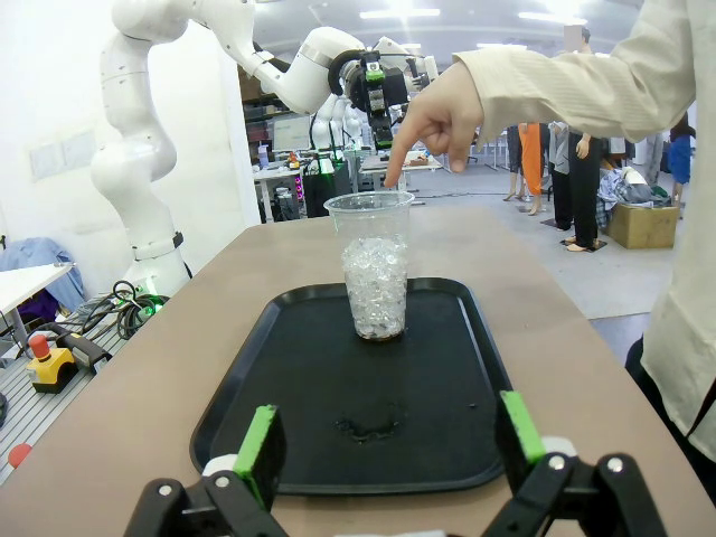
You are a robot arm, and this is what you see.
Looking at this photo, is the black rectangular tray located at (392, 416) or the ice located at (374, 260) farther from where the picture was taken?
The ice.
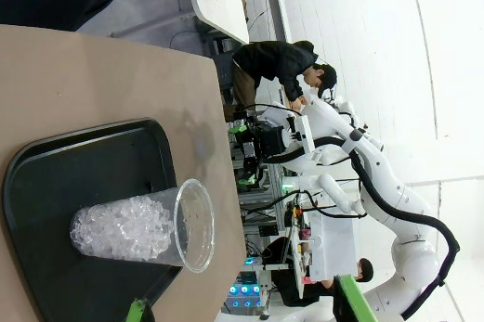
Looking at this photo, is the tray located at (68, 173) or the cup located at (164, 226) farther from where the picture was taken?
The tray.
